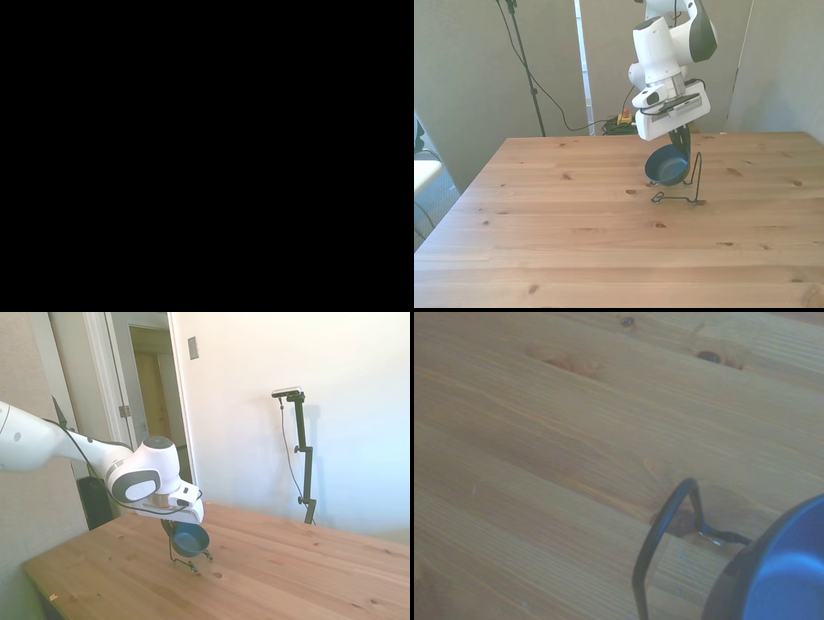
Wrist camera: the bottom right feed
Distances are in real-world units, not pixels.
distance from point (657,494) to point (480,384)? Tell me briefly. Straight line: 182 mm.
distance from point (557,414) to point (742,438)? Tell me briefly. Straight line: 142 mm.
distance from point (727,381) to point (552,416)? Tell me briefly. Straight line: 138 mm.
Compared with point (480,384), is point (657,494) farther from the camera? True or false? False
Give me the depth of point (737,479). Tell me briefly. The depth is 268 mm.
How far off is point (552,416) from whoever took this picture? Tell me briefly. 314 mm from the camera.
